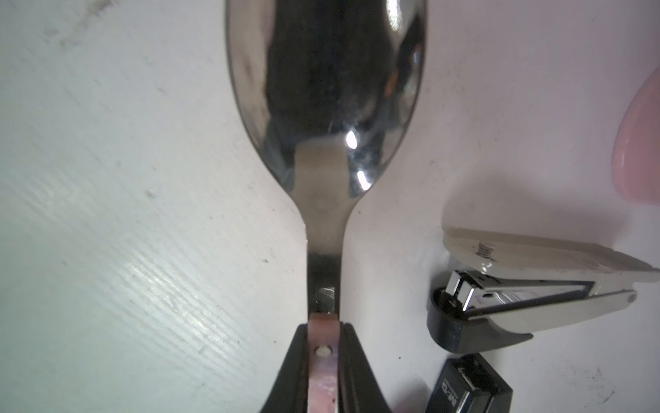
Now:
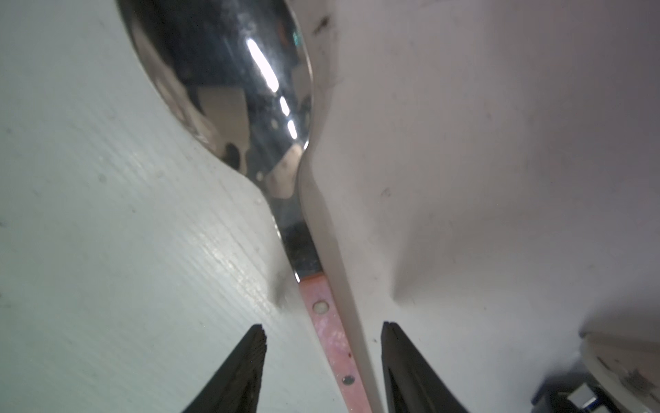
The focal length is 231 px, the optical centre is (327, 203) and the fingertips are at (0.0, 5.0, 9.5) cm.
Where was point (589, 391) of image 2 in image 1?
[457, 275]
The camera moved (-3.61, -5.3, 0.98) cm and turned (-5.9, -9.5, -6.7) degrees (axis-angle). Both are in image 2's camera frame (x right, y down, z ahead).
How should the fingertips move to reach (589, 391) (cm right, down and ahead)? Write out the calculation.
Same point in image 1: (457, 275)
Lens distortion: small
Corrected for the turn = (457, 275) rotated by (5.9, 9.5, 6.7) degrees = (499, 274)
Shift in y = 274 - 391 = -117 px
Pixels from centre = 274 - 203 = 71 px
Depth = (focal length * move down - pixels from centre * move ahead) / shift = (231 * (-5.3) - 71 * 0.98) / (-117) = (-1224.3 - 69.58) / (-117) = -1293.88 / (-117) = 11.1 cm
Right of the camera: about 12.6 cm
Down from the camera: about 8.5 cm
Offset = (right, down, depth) - fingertips = (12.6, 8.5, 11.1) - (0.0, 5.0, 9.5) = (12.6, 3.5, 1.6) cm
Would closing now pinch that exact spot? no
